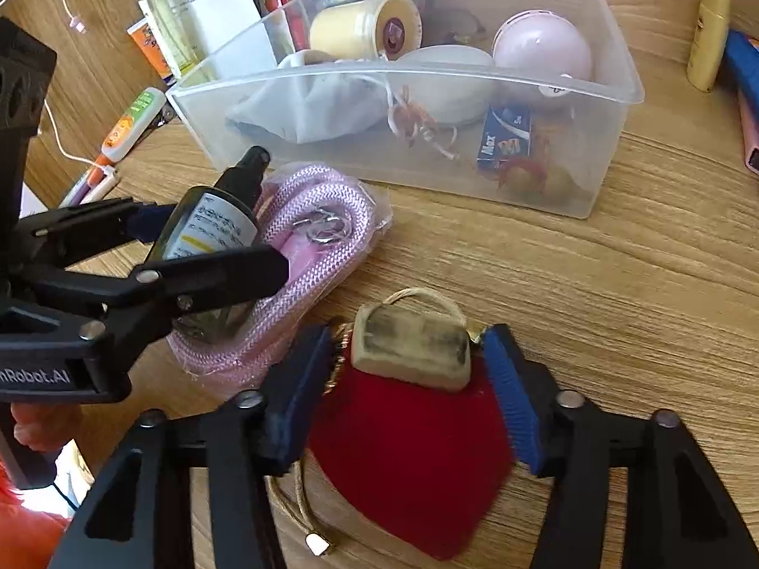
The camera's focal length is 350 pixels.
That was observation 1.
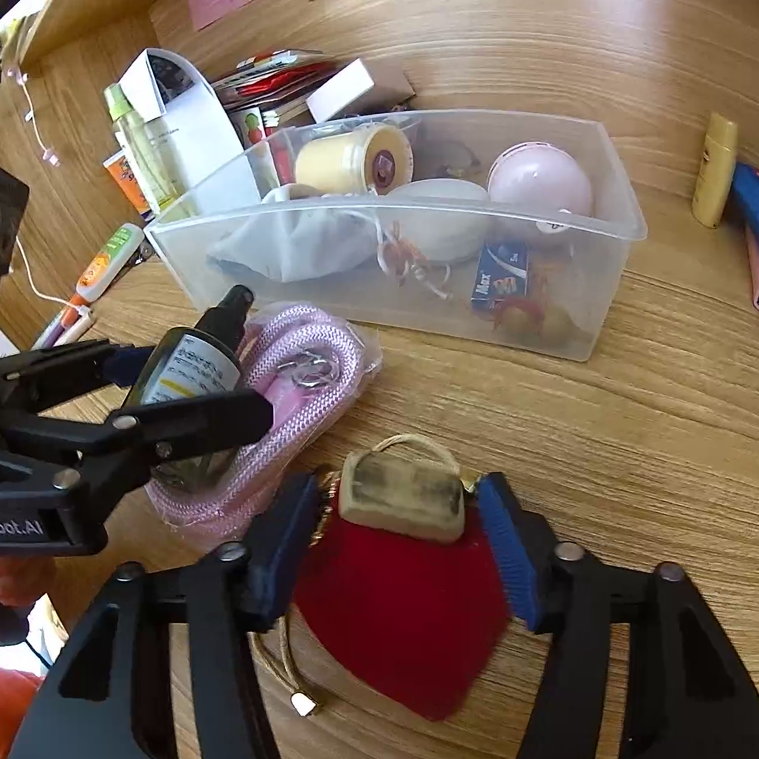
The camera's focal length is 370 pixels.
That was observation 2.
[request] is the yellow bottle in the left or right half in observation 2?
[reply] left
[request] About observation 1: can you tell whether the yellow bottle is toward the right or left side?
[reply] left
